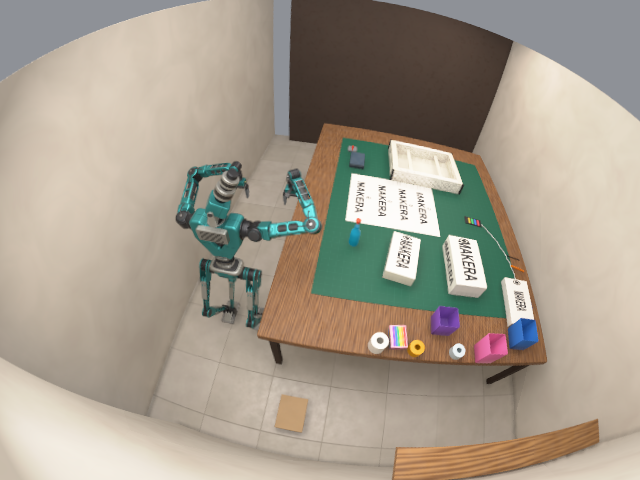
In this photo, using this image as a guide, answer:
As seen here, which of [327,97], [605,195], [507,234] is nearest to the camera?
[605,195]

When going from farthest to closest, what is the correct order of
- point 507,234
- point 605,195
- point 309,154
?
point 309,154, point 507,234, point 605,195

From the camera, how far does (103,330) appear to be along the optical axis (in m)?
1.23

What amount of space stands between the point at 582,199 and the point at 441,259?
4.251 ft

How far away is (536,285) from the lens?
1966mm

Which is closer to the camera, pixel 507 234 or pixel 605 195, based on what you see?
pixel 605 195

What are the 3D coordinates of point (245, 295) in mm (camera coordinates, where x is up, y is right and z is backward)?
(-496, -666, -2425)

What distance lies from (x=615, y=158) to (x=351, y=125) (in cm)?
329.2

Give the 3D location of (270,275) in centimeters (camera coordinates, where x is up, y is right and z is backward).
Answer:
(-33.1, -46.1, -258.0)

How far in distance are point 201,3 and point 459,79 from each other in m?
3.09

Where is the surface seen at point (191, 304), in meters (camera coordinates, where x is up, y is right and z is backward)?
(-0.582, -1.159, -2.314)

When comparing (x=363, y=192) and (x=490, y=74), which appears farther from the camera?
(x=490, y=74)

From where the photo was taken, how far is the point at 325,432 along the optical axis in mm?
1723

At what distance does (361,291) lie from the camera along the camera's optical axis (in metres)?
1.70

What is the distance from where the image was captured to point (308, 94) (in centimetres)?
351.0

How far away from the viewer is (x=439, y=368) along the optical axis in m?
2.07

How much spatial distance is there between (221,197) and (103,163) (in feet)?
2.26

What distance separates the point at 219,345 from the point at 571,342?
276.2 cm

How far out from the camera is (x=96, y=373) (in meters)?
1.14

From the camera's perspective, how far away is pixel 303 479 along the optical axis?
2.522ft

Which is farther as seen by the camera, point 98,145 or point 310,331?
point 310,331

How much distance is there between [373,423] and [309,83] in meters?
3.87

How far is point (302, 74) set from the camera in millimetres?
3292
